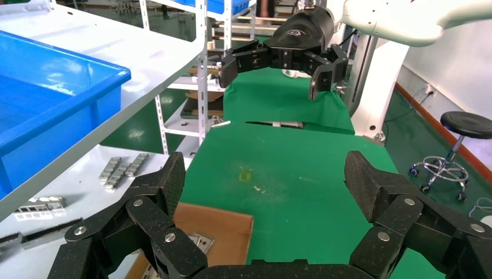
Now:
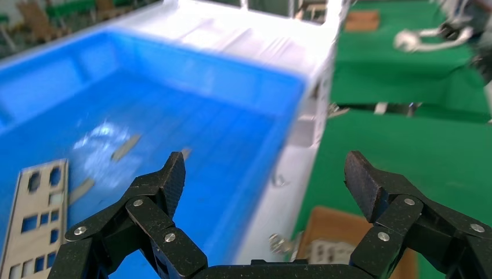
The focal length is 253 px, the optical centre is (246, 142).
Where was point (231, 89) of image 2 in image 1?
[66, 81]
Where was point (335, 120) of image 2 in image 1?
[215, 129]
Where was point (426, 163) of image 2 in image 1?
[285, 163]
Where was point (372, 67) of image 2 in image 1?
[263, 89]
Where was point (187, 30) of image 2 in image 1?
[48, 32]
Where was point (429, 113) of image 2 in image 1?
[310, 129]
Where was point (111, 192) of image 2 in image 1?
out of view
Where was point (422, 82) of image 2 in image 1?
[304, 103]
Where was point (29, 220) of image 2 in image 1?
out of view
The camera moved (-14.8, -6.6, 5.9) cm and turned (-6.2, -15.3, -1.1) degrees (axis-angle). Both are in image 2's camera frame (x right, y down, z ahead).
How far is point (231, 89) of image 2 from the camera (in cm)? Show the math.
Same point in image 1: (66, 81)
Lens distortion: small
Corrected for the turn = (66, 81) rotated by (6.2, 15.3, 1.1) degrees = (151, 59)
Parallax in x = 151 − 231 = -80 px
Pixels from centre = 151 − 246 = -95 px
Depth = (focal length × move right − pixels from centre × move ahead) ÷ parallax = (253 × (-14.8) − (-95) × 5.9) ÷ (-80) = (-3744.4 − (-560.5)) ÷ (-80) = -3183.9 ÷ (-80) = 39.8 cm
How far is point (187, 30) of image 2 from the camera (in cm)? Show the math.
Same point in image 1: (48, 32)
Lens distortion: small
Corrected for the turn = (48, 32) rotated by (6.2, 15.3, 1.1) degrees = (135, 15)
Parallax in x = 135 − 187 = -52 px
Pixels from centre = 135 − 246 = -111 px
Depth = (focal length × move right − pixels from centre × move ahead) ÷ parallax = (253 × (-14.8) − (-111) × 5.9) ÷ (-52) = (-3744.4 − (-654.9)) ÷ (-52) = -3089.5 ÷ (-52) = 59.4 cm
